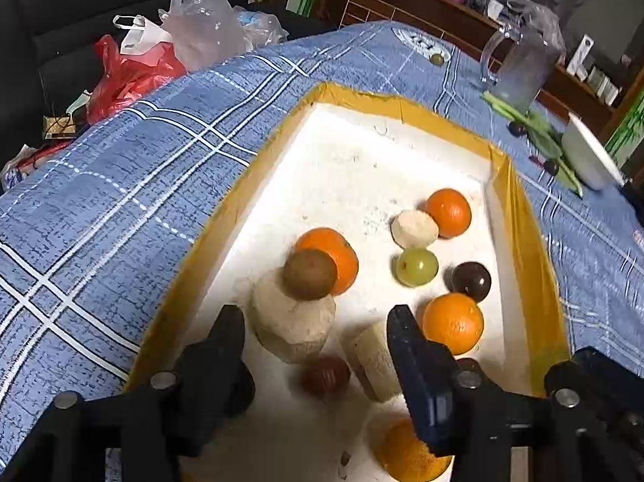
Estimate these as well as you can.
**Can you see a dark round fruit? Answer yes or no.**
Yes

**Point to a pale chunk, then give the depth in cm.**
x=293, y=322, 13.7 cm

